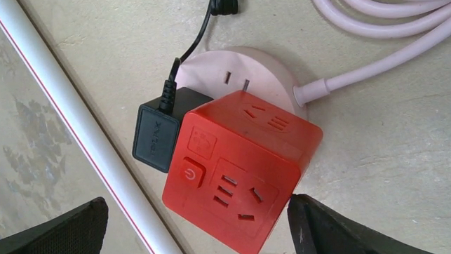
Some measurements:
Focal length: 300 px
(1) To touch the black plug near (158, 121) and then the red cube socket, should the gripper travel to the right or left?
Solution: right
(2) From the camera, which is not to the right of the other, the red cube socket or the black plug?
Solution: the black plug
